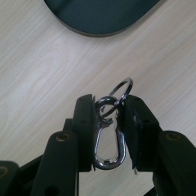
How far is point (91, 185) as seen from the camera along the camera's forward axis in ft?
0.90

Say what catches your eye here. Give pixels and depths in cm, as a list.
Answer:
- clip (106, 141): 26.6 cm

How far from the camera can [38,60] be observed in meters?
0.24

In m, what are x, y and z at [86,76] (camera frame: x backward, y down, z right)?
(-0.249, -0.031, -0.016)

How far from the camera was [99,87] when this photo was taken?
253 mm

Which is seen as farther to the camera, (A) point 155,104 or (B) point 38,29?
(A) point 155,104

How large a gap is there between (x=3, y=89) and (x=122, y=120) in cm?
20.8

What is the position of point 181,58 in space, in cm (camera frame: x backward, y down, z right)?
(-25.1, -5.6, 11.7)

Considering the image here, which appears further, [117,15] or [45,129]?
[45,129]

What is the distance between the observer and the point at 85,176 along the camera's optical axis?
0.27 meters

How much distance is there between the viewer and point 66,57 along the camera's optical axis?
0.24 metres

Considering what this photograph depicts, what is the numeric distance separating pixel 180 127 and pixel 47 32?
9.28 inches

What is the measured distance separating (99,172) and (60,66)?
171 mm

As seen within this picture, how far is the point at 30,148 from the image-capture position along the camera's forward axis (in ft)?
0.87

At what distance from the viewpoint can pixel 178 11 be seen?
0.24 meters

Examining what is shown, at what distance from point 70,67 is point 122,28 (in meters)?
0.09

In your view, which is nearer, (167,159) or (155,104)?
(167,159)

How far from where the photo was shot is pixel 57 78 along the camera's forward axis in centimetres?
24.8
